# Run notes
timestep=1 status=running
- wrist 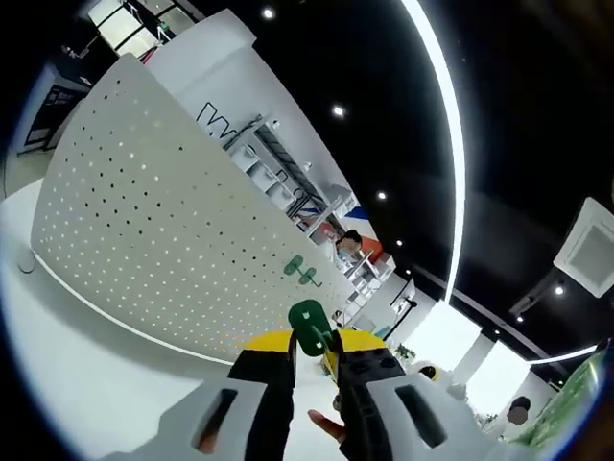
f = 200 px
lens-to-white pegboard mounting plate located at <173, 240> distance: 247 millimetres.
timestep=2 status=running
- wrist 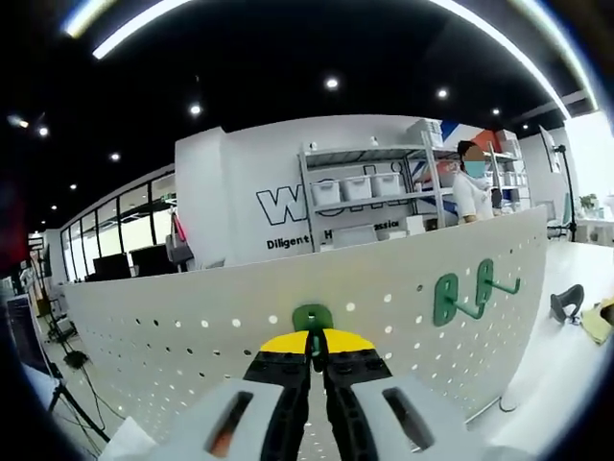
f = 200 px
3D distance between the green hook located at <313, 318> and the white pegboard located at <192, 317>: 87 millimetres.
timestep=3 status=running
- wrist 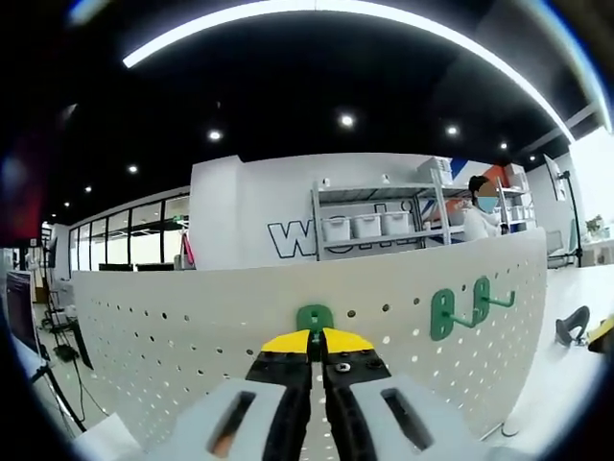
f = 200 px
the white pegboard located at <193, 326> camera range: 129 millimetres.
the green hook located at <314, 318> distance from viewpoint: 128 millimetres.
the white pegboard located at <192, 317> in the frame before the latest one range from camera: 118 millimetres.
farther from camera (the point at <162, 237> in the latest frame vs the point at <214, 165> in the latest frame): The point at <162, 237> in the latest frame.
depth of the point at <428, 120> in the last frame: 2376 millimetres.
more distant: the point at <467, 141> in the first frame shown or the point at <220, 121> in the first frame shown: The point at <220, 121> in the first frame shown.
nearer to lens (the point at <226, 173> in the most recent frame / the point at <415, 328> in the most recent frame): The point at <415, 328> in the most recent frame.
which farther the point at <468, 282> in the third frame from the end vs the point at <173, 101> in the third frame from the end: The point at <468, 282> in the third frame from the end.
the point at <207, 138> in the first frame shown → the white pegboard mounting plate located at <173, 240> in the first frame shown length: 152 millimetres.
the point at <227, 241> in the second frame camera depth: 2244 millimetres.
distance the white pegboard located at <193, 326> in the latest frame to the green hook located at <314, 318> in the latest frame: 97 millimetres.
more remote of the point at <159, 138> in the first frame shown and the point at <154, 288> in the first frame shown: The point at <154, 288> in the first frame shown.
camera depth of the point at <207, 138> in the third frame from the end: 220 millimetres.
